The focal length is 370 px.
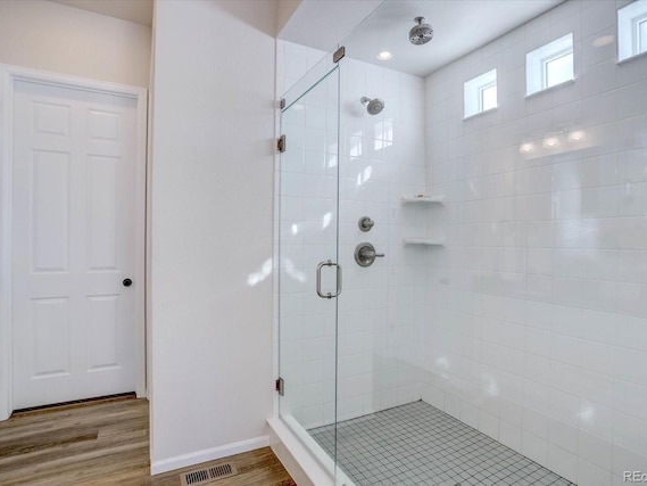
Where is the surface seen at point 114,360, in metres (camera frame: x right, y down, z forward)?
(-1.58, 0.89, 2.82)

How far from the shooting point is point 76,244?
2710 mm

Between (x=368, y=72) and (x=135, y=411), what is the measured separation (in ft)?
8.96

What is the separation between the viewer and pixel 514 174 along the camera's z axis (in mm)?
2061

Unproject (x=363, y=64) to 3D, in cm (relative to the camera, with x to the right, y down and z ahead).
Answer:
(24, -106, 218)

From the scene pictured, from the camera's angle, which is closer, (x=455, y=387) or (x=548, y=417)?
(x=548, y=417)

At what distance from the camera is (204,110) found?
6.67 ft

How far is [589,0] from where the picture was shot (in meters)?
1.71

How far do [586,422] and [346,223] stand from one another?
1537 millimetres

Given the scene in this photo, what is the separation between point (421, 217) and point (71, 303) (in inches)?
101

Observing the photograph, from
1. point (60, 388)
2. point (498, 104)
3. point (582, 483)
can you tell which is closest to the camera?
point (582, 483)

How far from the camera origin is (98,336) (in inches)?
109

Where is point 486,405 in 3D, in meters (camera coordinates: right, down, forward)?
(0.94, 0.94, 2.09)

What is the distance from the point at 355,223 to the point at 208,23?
1.37 meters

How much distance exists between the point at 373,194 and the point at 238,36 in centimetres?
119

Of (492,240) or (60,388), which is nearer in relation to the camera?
(492,240)

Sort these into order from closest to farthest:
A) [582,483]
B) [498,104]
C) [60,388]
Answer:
[582,483] → [498,104] → [60,388]

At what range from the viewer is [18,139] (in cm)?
254

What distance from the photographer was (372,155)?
228cm

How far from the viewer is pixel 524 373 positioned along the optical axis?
199 centimetres

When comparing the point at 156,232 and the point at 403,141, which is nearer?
the point at 156,232

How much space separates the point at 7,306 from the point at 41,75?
1566 mm

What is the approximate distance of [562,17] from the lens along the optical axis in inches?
71.7
